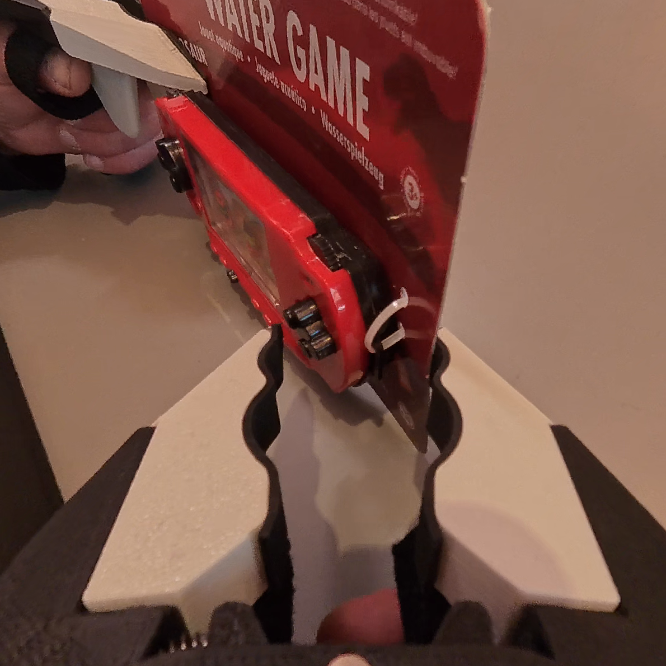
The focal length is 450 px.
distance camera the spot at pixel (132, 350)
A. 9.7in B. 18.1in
A

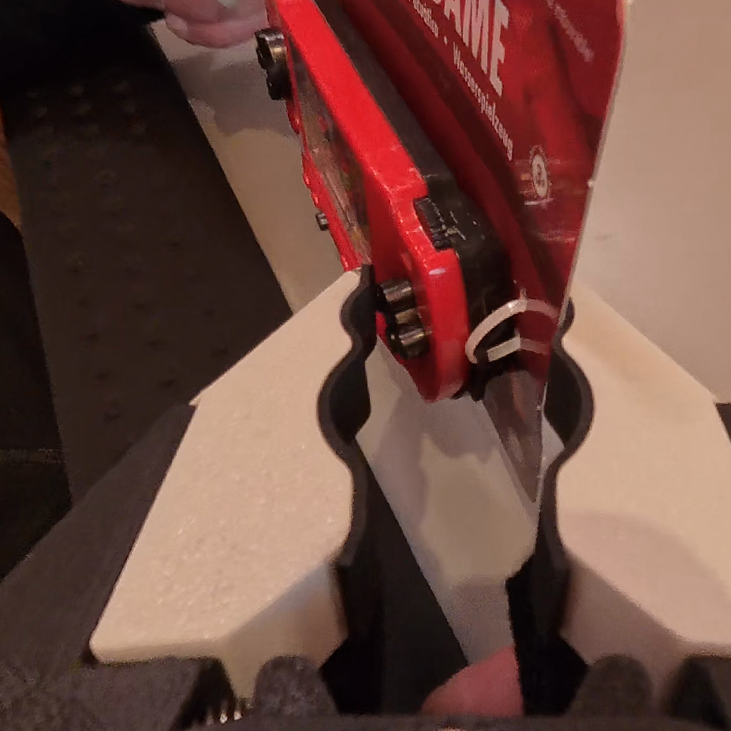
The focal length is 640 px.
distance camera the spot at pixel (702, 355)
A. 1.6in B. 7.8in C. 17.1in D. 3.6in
B

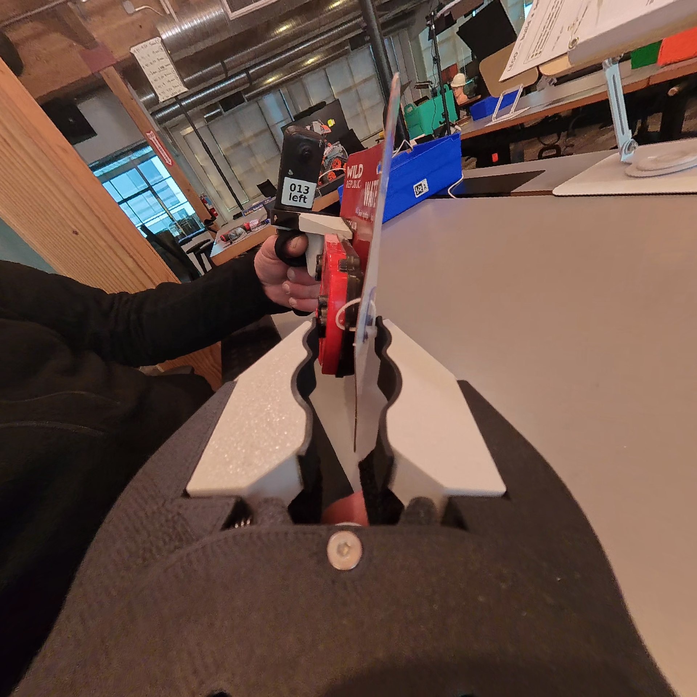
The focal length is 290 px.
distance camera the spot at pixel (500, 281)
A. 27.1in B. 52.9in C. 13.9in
C

